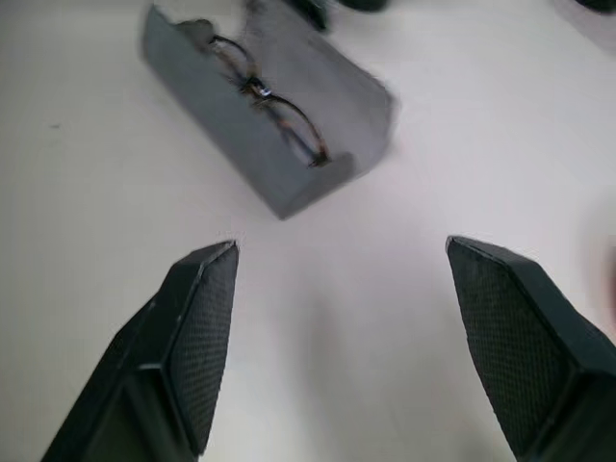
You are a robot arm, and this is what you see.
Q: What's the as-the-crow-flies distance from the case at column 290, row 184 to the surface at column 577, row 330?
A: I get 154mm.
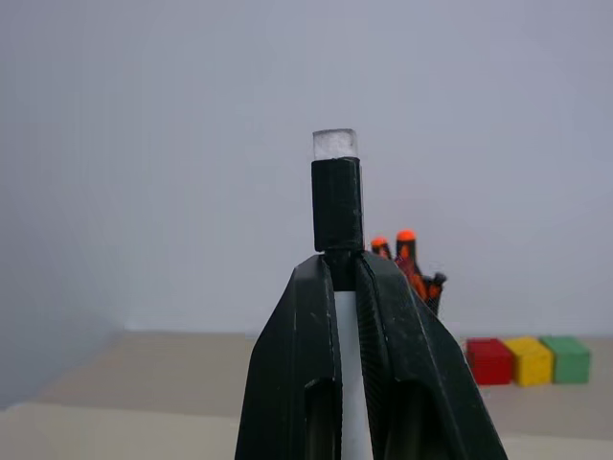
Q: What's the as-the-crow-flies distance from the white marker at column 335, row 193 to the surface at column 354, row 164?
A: I get 9mm.
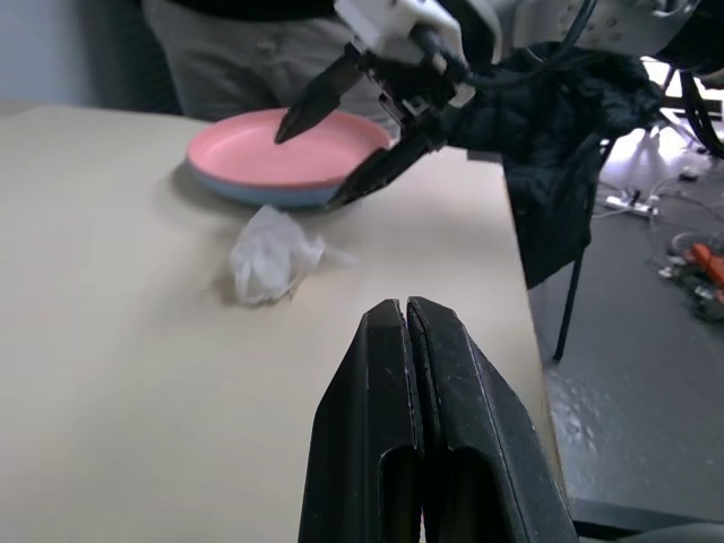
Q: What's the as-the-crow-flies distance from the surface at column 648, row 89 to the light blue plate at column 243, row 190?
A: I get 907mm.
